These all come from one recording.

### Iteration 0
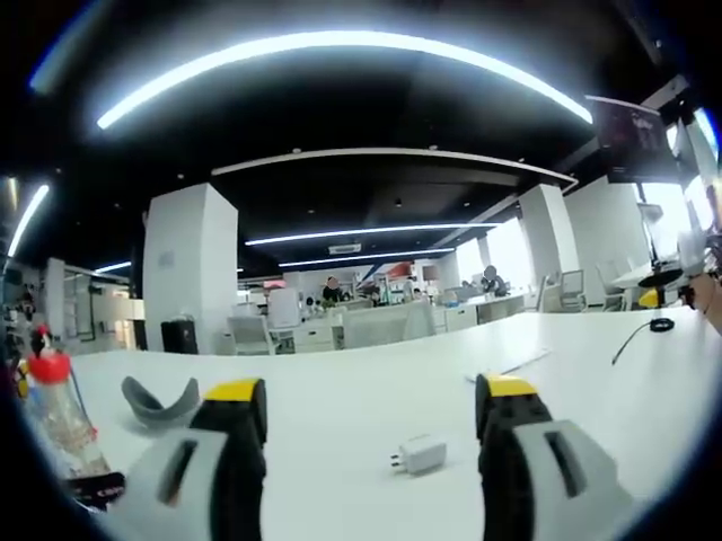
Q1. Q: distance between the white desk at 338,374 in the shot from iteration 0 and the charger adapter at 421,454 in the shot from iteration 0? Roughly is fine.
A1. 0.5 meters.


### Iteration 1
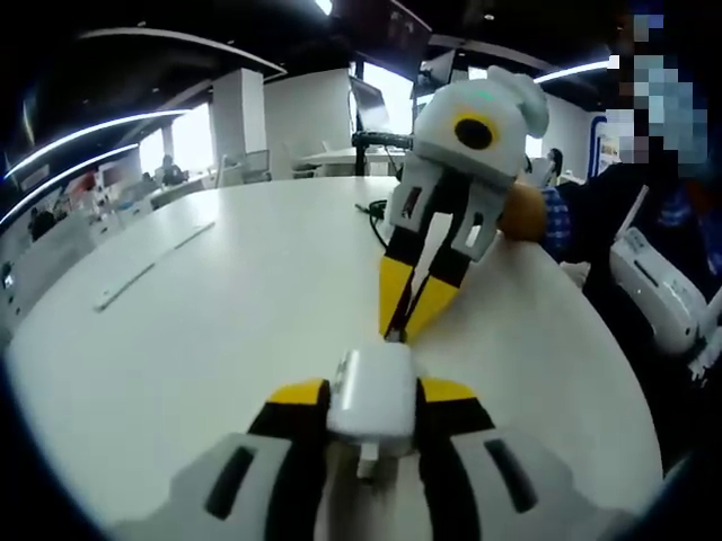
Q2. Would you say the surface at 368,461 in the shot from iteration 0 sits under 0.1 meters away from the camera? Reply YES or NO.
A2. NO.

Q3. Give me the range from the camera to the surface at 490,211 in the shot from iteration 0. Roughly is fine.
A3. 5.1 meters.

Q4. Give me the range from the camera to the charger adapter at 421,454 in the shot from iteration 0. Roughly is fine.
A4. 0.2 meters.

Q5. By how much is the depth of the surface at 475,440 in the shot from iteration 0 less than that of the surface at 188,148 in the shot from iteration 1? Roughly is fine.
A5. 3.6 meters.

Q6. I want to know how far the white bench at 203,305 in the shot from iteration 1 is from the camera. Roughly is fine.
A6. 0.2 meters.

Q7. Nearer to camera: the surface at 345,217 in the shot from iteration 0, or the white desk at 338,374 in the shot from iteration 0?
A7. The white desk at 338,374 in the shot from iteration 0.

